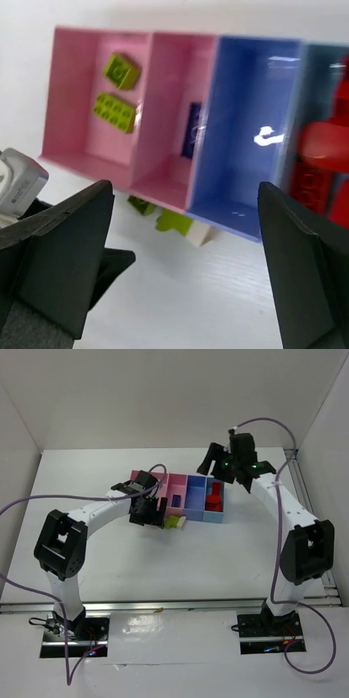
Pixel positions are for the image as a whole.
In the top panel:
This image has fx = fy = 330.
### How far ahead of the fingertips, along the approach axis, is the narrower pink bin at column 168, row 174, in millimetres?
148

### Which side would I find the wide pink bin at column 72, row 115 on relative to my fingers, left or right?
left

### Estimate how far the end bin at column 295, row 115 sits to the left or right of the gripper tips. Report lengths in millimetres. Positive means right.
83

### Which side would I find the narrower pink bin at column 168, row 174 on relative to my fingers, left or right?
left

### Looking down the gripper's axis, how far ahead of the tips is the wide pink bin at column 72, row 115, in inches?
9.2

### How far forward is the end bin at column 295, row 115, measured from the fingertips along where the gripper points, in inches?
4.1

